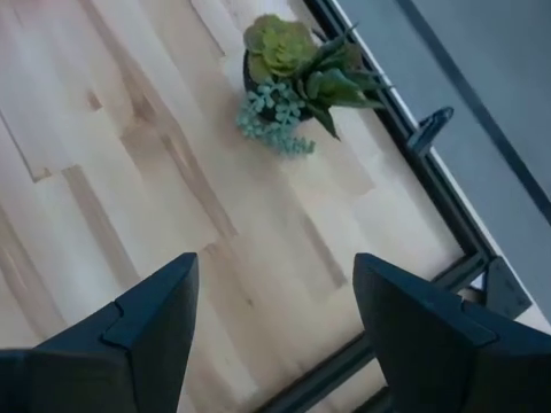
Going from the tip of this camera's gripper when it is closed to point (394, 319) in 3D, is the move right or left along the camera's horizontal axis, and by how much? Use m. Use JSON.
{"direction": "right", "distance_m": 0.023}

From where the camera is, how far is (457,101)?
5.578ft

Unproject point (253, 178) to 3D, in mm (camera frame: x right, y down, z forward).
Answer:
(-24, -29, 388)

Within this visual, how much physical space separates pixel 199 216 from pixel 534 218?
1.751 m

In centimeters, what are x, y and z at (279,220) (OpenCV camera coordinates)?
(0.3, 1.5, 38.5)

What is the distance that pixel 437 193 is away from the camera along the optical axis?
0.431 meters

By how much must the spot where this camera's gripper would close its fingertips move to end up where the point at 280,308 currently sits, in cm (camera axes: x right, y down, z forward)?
(0.1, 8.0, 25.6)

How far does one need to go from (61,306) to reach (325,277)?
248 millimetres

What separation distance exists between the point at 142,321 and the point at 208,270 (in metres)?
0.296

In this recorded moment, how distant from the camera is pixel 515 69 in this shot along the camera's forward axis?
6.019 feet

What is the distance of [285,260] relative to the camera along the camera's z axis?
1.238ft

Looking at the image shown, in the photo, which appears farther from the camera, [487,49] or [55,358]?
[487,49]

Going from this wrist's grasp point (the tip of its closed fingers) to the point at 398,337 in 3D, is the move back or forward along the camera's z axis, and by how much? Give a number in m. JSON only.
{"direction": "back", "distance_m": 0.025}

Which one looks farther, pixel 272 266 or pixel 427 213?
pixel 427 213

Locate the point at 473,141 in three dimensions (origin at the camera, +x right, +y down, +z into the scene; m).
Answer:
(0.855, -0.281, 1.670)

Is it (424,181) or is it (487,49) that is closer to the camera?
(424,181)

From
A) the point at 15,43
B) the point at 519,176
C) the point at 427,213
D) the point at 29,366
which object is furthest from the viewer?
the point at 519,176

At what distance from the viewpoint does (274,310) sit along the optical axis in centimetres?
36.4

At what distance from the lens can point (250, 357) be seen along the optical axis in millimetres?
347

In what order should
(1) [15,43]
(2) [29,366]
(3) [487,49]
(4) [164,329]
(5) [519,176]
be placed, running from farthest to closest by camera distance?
(3) [487,49]
(5) [519,176]
(1) [15,43]
(4) [164,329]
(2) [29,366]

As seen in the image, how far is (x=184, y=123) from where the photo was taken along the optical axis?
1.249 ft

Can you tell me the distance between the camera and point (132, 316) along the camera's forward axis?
0.066 m

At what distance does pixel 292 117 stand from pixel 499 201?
1588 millimetres

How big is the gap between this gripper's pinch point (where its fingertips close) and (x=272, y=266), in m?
0.266

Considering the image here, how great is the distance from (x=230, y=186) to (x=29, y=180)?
0.187 m

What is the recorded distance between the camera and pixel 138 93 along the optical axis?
0.375m

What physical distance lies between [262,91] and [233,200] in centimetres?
10.9
